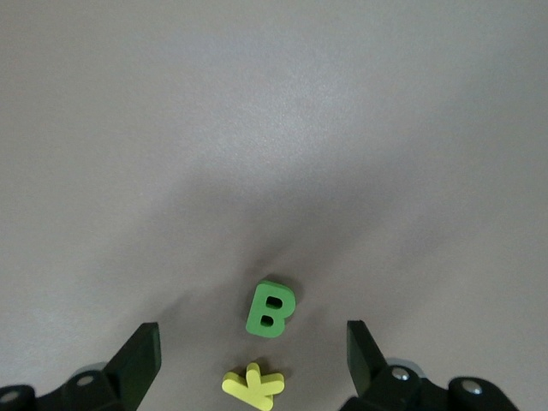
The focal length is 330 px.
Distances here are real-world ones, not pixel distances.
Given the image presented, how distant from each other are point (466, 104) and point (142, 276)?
0.212 metres

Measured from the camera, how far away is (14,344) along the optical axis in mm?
211

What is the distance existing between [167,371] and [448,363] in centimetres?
18.1

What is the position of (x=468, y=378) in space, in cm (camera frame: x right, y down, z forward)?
(6.0, 5.3, 10.1)

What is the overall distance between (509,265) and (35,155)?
285 mm

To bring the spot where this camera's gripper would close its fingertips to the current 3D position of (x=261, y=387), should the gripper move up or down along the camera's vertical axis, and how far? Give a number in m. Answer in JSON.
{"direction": "down", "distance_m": 0.047}

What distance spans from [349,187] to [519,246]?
0.352ft

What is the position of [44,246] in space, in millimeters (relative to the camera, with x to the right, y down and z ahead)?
(-139, 24, 198)

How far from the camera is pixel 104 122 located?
0.185 m

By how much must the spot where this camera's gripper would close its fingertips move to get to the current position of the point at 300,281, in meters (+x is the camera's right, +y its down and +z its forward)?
(0.026, -0.015, 0.036)

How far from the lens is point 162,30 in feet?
0.575

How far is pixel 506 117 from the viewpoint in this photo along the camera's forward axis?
0.597 feet

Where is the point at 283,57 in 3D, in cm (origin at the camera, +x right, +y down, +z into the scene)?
(0.4, -8.0, 17.8)

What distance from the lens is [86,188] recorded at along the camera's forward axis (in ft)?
0.627

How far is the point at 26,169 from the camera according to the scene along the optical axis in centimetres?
18.9

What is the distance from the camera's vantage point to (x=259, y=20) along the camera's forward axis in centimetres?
17.4

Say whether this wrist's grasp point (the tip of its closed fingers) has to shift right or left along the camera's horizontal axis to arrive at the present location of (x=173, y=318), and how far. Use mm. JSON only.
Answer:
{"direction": "left", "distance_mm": 53}

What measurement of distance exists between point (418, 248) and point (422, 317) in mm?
45

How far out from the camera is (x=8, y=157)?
18.8 cm

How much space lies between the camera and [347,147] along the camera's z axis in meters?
0.186

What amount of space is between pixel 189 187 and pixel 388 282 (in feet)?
0.430

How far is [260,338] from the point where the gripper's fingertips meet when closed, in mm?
50
